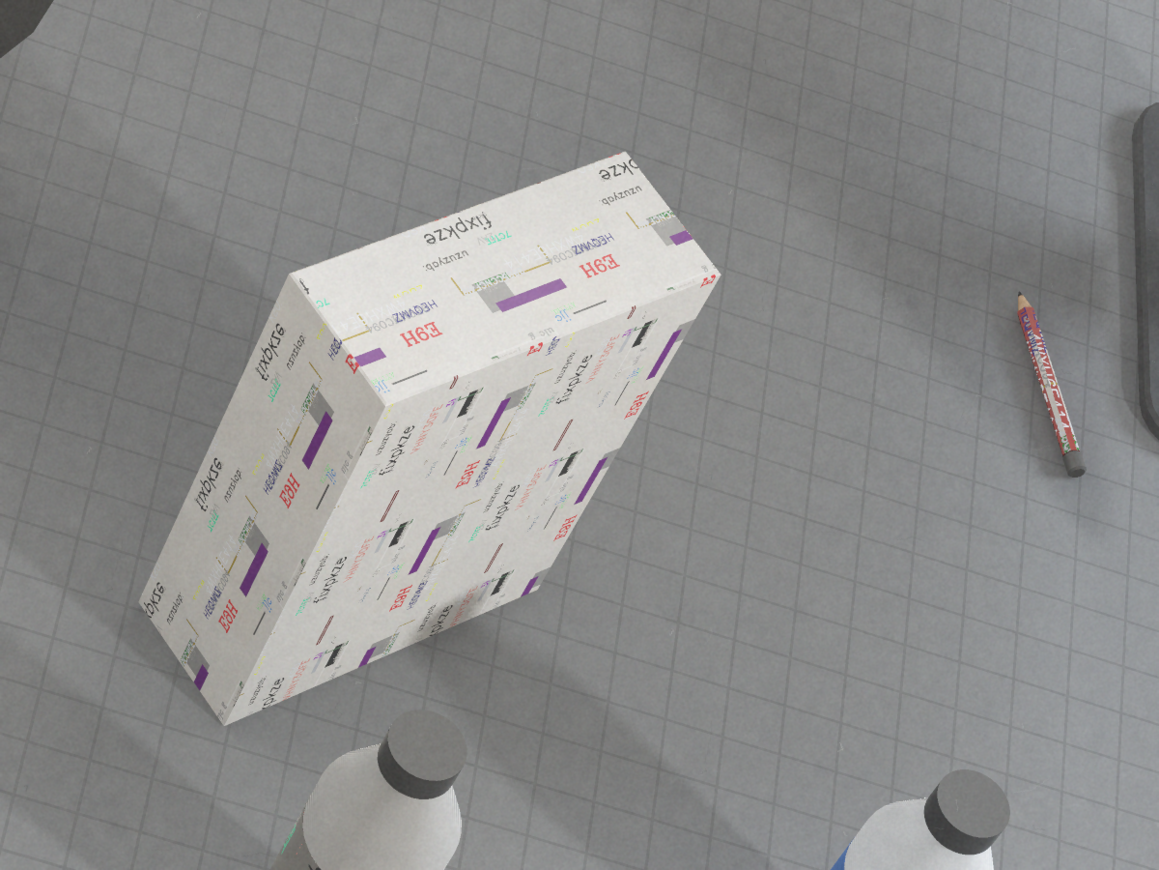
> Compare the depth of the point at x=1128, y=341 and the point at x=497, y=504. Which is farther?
The point at x=1128, y=341 sits farther back.
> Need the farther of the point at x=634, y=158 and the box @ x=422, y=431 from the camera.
The point at x=634, y=158 is further away.
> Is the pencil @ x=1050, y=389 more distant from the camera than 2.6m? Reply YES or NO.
NO.
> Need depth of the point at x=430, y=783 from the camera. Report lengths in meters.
Roughly 1.54m from the viewpoint.
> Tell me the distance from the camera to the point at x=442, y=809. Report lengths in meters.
The camera is 1.56m from the point at x=442, y=809.
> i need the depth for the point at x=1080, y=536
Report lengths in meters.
It's about 1.93m away.
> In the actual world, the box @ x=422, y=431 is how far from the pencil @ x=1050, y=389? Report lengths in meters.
0.47m
